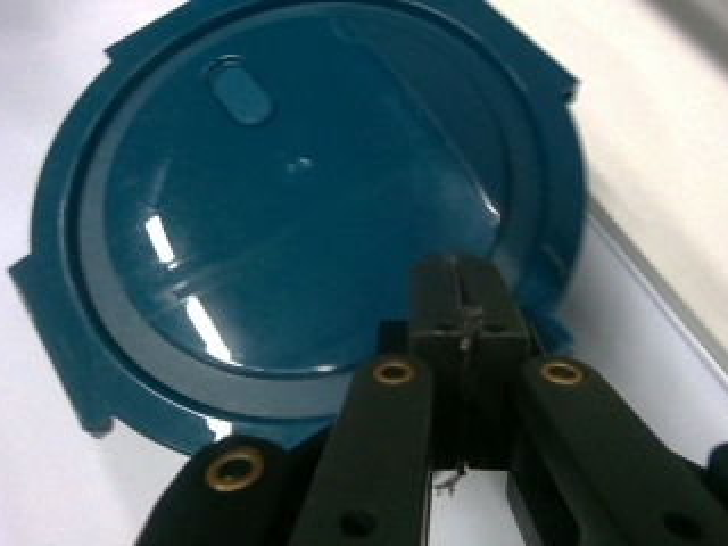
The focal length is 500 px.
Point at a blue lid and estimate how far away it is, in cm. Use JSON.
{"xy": [305, 142], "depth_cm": 12.9}
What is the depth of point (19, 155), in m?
0.22
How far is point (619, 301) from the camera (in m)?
0.18
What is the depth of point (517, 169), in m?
0.12
